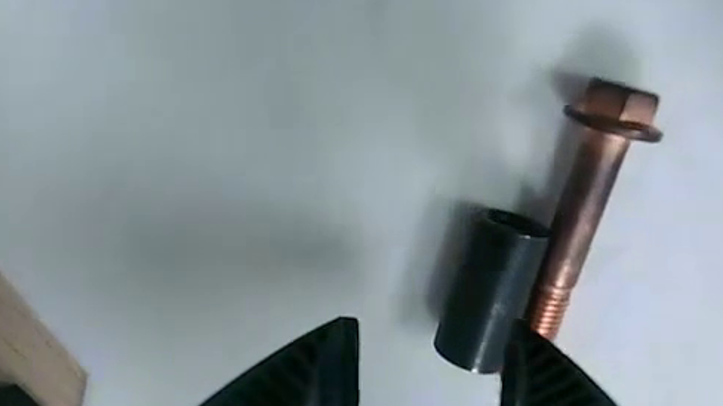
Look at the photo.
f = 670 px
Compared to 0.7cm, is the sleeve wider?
Yes.
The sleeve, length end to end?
3.6cm.
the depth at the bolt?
14.2cm.
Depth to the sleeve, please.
14.2cm.
